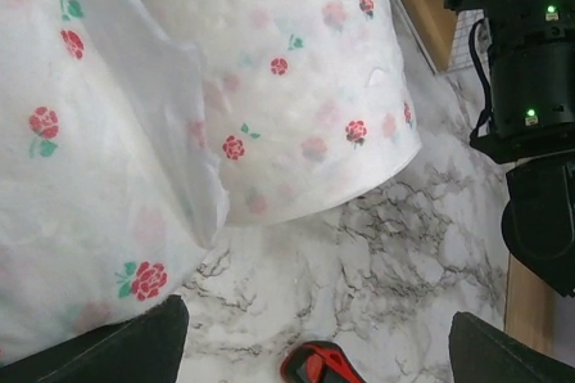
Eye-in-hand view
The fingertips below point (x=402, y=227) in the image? Yes.
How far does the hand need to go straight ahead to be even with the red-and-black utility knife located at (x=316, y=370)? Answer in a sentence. The gripper's remaining advance to be level with the red-and-black utility knife located at (x=316, y=370) is 0.06 m.
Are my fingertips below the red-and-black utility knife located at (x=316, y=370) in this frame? No.
